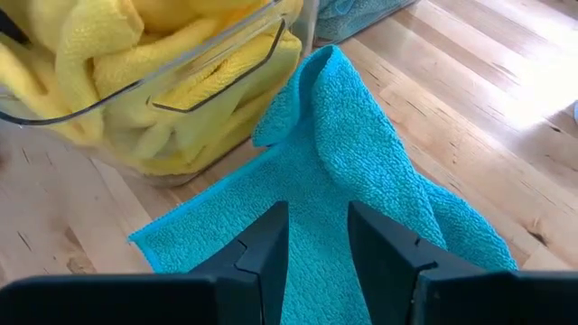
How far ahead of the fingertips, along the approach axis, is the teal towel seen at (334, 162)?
About 8.0 cm.
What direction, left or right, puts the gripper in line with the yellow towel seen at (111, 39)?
Should be left.
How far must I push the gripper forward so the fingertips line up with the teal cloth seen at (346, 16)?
I'd say 19.2 cm.
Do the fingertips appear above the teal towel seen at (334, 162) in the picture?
No.
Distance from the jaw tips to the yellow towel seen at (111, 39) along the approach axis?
That'd be 2.4 cm.
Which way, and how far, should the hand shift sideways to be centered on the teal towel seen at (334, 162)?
For the teal towel seen at (334, 162): 1.5 cm to the right.
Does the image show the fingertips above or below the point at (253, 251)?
In the image, the fingertips are above the point at (253, 251).
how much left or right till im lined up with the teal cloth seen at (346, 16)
Best guess: 3.5 cm to the right.
